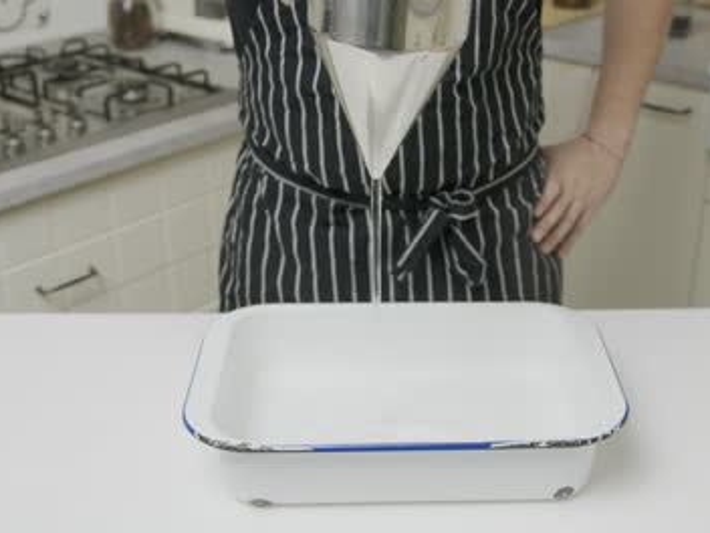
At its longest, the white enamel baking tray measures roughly 0.38 m.
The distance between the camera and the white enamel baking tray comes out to 1.37 m.
